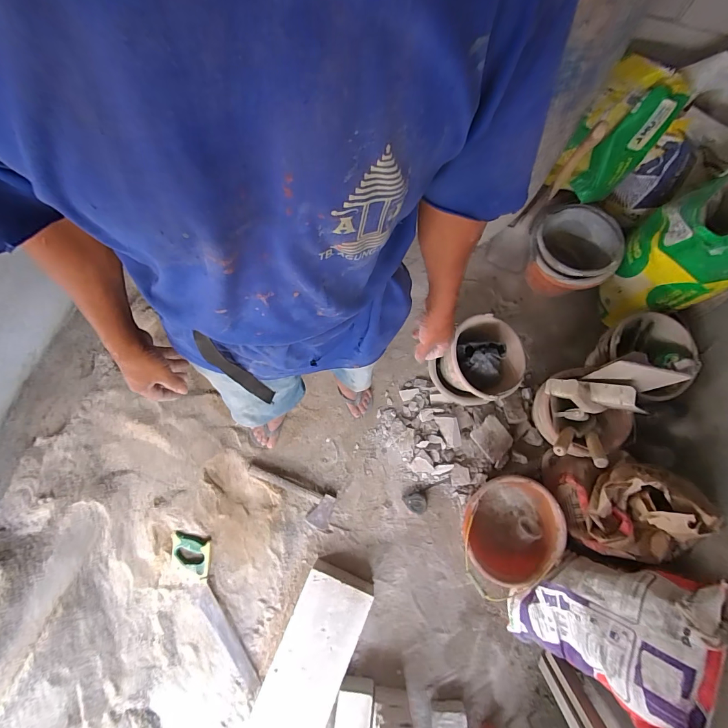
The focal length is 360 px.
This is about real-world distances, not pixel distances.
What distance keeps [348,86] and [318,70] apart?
0.016m

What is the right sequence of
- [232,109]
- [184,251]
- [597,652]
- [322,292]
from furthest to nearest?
[597,652] > [322,292] > [184,251] > [232,109]

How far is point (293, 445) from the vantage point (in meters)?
1.259

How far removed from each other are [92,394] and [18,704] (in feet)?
2.868

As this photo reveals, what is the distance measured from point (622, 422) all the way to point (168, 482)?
139.7 centimetres

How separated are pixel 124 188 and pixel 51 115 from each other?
0.129ft

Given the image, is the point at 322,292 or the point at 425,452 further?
the point at 425,452

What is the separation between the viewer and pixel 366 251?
0.299 metres

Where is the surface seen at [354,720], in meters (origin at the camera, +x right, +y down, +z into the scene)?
(-0.026, 1.006, 1.021)

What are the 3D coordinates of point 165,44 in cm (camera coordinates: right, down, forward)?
(-8.0, -12.9, 14.6)

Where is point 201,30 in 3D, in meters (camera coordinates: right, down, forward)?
(-0.065, -0.134, 0.145)

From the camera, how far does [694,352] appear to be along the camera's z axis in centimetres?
105.2

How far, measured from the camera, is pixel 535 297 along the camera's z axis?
1.381 meters

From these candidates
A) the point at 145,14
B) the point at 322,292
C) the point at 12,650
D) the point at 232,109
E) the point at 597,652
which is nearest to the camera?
the point at 145,14

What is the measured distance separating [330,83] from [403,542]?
1.256m

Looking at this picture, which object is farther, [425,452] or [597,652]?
[425,452]

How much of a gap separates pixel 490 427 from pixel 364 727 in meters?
0.928

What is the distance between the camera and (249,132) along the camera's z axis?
18.5 cm

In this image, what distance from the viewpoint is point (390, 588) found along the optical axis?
116.0 centimetres

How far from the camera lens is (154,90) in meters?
0.157

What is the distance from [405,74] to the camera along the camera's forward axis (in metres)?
0.182

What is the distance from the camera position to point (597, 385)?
3.102ft

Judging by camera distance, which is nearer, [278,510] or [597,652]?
[597,652]
